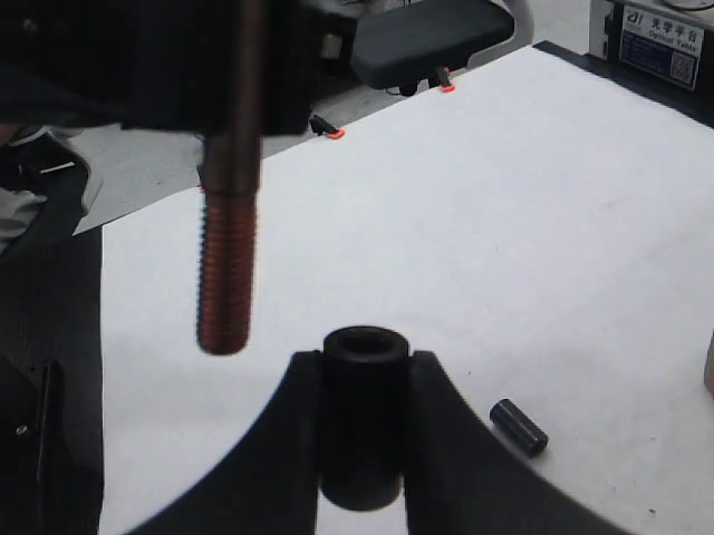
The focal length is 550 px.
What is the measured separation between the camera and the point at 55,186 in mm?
1576

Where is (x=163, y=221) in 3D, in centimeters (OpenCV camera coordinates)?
(-22.9, -2.6, 63.2)

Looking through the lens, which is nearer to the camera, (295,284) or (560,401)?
(560,401)

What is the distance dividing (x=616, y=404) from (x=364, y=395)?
0.299 metres

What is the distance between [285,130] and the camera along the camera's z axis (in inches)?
3.45

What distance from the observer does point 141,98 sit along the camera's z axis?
91 millimetres

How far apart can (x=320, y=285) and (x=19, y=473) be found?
0.269m

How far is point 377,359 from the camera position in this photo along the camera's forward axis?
0.102m

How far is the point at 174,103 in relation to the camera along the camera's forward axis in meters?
0.087

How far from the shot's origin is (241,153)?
0.289 ft

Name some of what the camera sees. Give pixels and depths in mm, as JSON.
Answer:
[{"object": "loose sleeve", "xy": [519, 426], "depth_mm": 335}, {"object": "black sleeve", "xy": [363, 416], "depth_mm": 104}]

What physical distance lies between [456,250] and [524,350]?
0.120 metres

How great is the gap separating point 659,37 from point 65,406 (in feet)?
2.275

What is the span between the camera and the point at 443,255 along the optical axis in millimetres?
480

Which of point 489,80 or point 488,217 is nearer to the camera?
point 488,217

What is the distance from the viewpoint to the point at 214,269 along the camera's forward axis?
9.4cm

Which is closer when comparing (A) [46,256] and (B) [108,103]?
(B) [108,103]

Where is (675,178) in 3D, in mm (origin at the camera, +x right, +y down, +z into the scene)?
(274, -57, 481)
